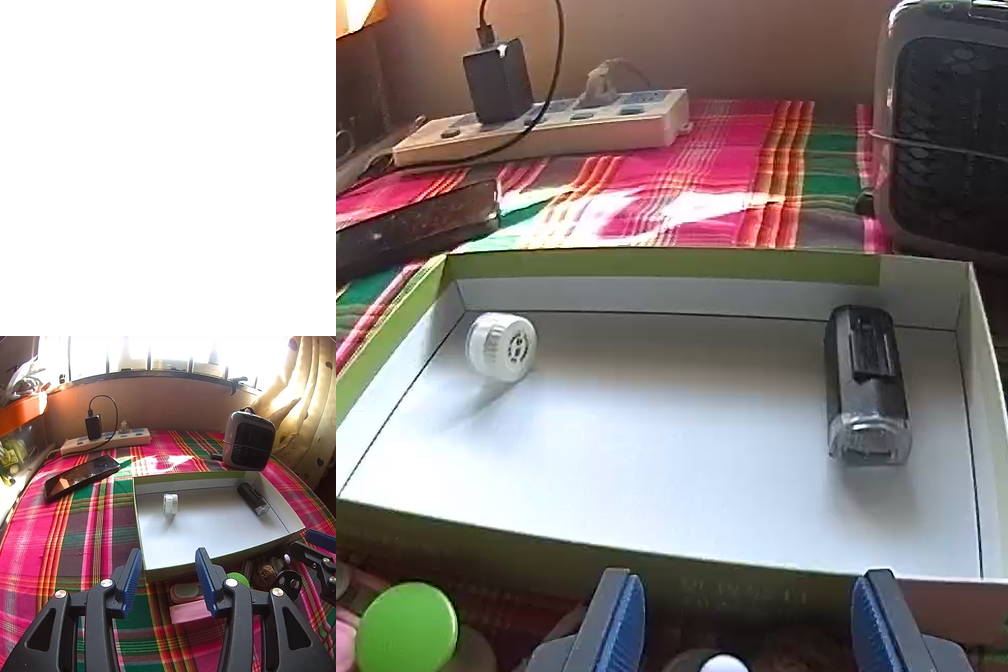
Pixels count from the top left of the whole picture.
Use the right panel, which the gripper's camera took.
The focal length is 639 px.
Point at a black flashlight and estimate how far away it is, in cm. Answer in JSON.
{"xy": [866, 383], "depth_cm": 21.2}
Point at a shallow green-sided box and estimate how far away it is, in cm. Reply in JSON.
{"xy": [994, 438], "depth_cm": 18.6}
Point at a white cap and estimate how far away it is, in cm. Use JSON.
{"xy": [499, 344], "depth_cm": 23.8}
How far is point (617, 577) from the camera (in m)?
0.112
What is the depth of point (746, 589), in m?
0.159
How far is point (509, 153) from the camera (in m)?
0.447
